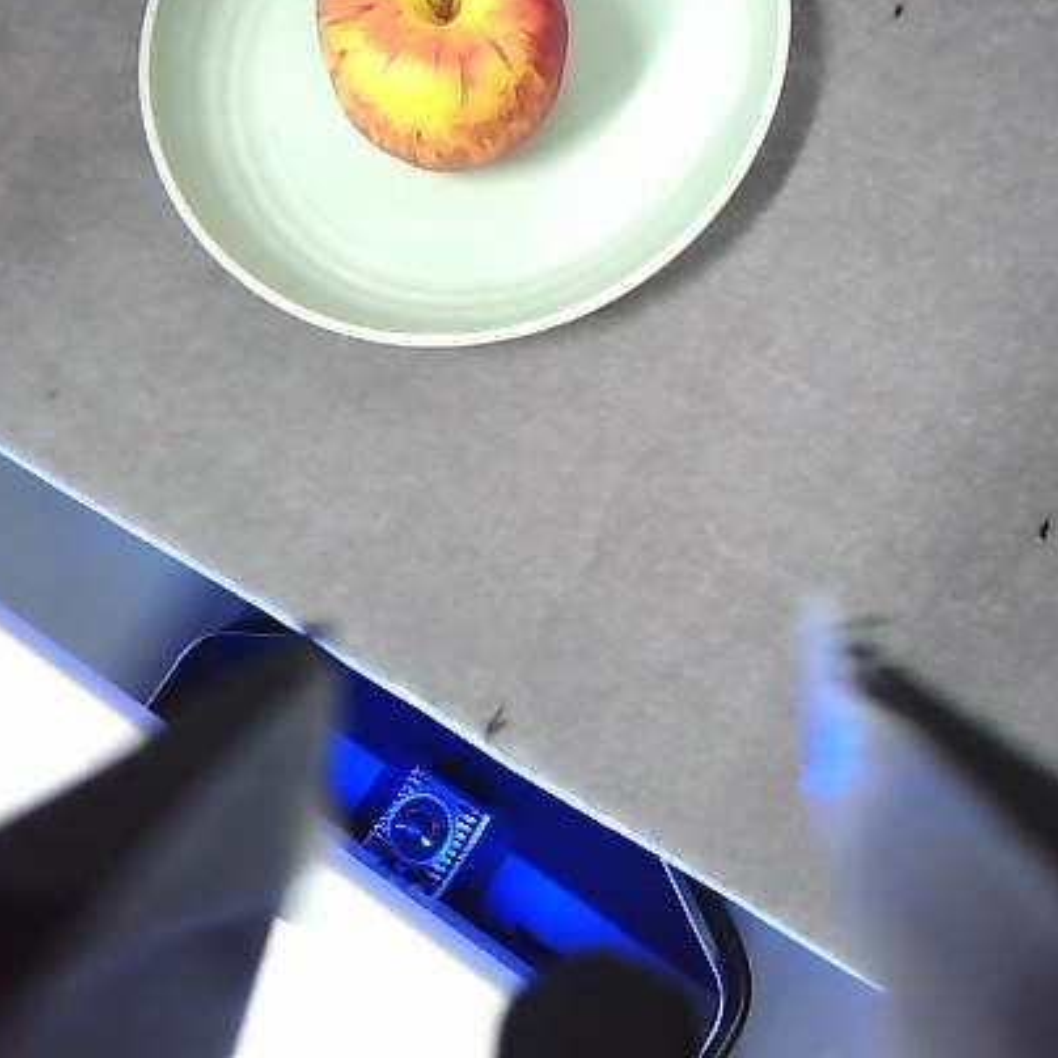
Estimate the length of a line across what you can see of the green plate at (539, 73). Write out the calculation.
True span: about 19.7 cm
Edge pixels: (142, 73), (781, 73)
Span in the image = 781 - 142 = 639 px
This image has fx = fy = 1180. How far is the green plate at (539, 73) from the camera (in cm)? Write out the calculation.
Depth = focal length * true span / span in the image = 1180 * 19.7 / 639 = 36.4 cm
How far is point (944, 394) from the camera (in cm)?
34.3
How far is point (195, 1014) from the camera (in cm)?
9.4
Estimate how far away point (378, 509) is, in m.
0.356
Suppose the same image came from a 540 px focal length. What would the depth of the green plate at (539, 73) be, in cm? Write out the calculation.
Depth = focal length * true span / span in the image = 540 * 19.7 / 639 = 16.6 cm
